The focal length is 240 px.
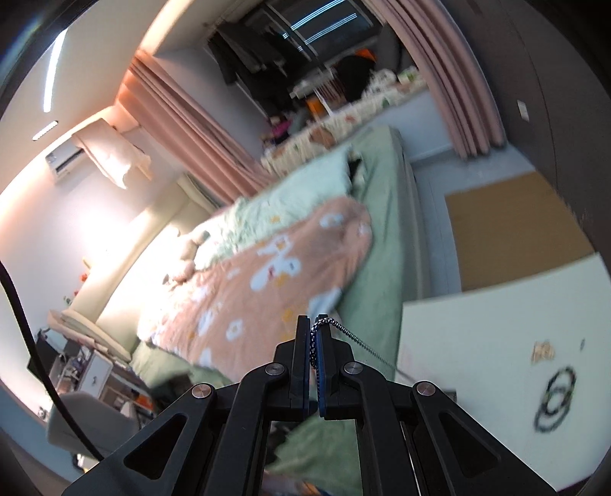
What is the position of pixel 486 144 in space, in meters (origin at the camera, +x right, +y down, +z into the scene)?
(1.178, -0.785, 1.082)

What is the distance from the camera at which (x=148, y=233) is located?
179.3cm

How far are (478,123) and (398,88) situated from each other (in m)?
0.582

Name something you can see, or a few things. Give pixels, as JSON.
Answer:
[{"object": "silver chain necklace", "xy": [333, 322]}, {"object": "beaded bracelet", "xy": [556, 401]}]

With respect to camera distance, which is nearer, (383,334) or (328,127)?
(383,334)

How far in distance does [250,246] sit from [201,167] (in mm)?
1471

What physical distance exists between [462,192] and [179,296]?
180.6cm

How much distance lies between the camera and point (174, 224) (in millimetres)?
2031

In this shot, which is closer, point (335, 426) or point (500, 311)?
point (500, 311)

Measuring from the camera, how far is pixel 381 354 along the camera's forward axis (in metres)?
0.389

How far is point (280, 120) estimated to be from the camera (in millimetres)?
2267

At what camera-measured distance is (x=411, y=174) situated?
1245 millimetres

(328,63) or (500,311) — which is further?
(328,63)

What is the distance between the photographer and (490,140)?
3.570ft

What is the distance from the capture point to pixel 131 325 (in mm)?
1402

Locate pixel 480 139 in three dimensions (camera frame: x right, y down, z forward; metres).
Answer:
(1.126, -0.809, 1.081)

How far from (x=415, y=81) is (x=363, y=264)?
140.4 centimetres

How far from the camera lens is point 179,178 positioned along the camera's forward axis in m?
2.137
